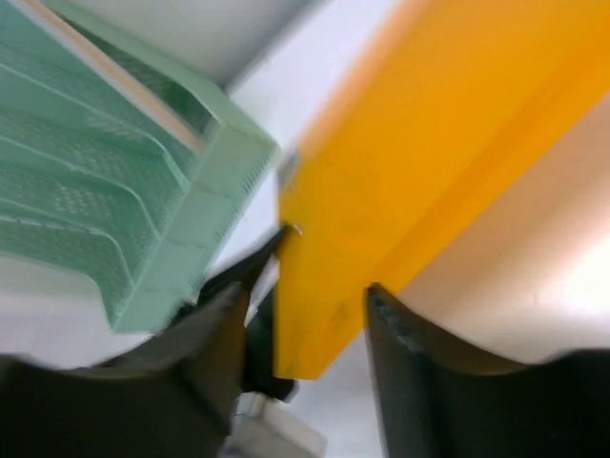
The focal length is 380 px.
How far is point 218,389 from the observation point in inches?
3.83

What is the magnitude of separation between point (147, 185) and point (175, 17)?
0.772 ft

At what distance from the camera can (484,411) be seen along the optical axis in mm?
52

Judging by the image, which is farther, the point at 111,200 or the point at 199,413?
the point at 111,200

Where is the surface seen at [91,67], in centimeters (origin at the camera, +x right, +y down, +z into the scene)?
(-19.0, -14.3, 32.3)

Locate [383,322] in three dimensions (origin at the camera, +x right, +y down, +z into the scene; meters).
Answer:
(0.021, 0.025, 0.106)

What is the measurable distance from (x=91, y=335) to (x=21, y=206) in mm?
226

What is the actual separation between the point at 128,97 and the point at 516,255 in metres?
0.363

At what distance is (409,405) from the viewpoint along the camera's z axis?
82mm

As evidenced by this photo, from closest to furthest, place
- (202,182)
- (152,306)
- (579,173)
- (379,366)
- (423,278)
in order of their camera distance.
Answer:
(379,366), (579,173), (423,278), (202,182), (152,306)

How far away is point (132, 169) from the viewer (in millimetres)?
563

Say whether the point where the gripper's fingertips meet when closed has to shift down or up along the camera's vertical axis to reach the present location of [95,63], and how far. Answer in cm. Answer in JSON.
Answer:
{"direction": "up", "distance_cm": 16.9}

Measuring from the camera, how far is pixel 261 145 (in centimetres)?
44.1

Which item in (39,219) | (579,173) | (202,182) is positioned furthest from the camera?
(39,219)

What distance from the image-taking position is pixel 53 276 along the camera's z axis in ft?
1.710

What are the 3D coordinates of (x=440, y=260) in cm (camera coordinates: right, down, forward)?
(10.6, 2.4, 30.3)

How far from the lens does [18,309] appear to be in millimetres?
466

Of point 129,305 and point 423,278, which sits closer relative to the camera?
point 423,278

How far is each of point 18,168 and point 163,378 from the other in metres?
0.627

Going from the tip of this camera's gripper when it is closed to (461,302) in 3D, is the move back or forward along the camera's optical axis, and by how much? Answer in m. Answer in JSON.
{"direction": "forward", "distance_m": 0.138}

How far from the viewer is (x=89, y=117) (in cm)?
55.3

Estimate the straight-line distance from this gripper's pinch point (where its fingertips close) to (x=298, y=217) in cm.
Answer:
11.7

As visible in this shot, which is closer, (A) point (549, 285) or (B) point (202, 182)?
(A) point (549, 285)

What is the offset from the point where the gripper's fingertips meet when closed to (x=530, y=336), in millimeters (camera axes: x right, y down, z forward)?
(152, 48, 104)

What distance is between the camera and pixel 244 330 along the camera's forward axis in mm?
138

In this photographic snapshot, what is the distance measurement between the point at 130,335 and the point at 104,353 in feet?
0.150

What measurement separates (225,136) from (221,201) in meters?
0.086
